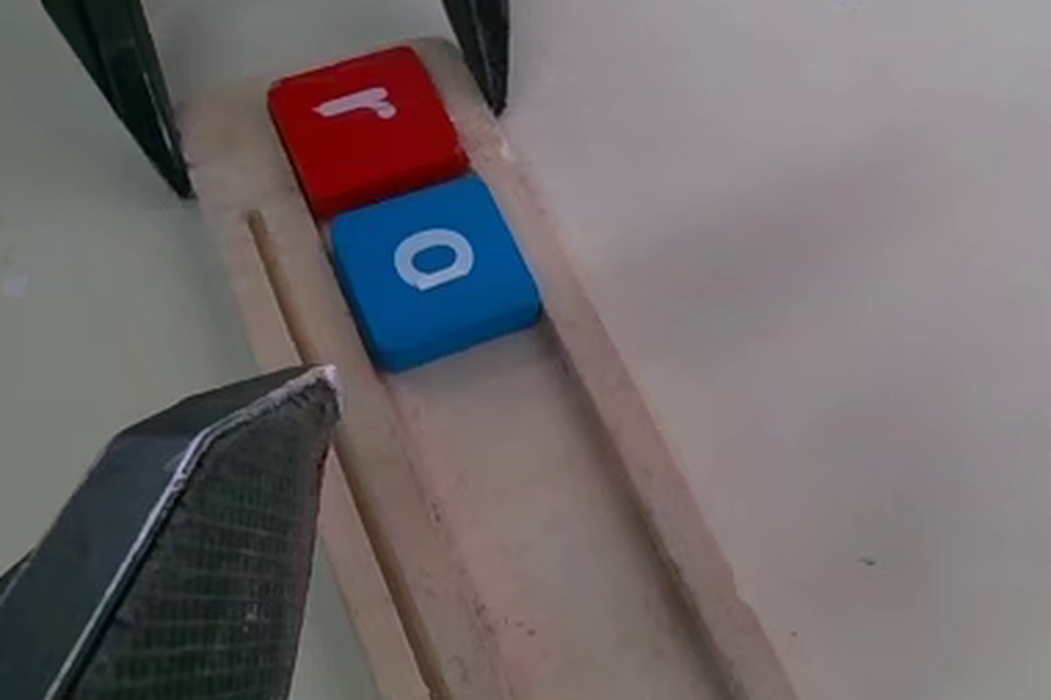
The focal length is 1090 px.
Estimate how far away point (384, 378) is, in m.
0.195
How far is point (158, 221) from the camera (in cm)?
21.1
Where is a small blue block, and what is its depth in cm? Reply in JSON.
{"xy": [434, 274], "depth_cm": 19.9}
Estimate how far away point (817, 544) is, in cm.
18.7
